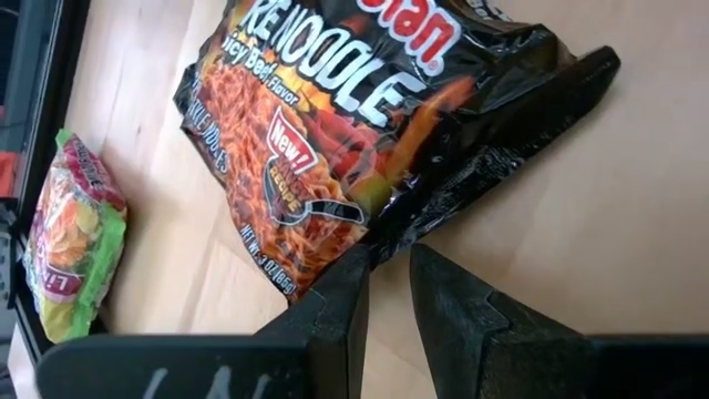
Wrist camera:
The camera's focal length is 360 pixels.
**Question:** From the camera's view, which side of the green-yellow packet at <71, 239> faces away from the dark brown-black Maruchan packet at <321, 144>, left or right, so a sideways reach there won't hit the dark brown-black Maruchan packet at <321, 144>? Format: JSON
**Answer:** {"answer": "left"}

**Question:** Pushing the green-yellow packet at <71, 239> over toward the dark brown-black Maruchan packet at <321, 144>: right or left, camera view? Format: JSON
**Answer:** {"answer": "right"}

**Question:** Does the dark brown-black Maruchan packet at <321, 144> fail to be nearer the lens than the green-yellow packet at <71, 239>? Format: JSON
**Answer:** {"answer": "no"}

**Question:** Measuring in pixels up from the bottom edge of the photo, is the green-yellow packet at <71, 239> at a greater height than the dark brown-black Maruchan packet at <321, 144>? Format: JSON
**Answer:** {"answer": "no"}

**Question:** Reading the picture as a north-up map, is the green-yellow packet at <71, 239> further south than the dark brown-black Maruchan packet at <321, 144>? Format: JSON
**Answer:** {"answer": "yes"}

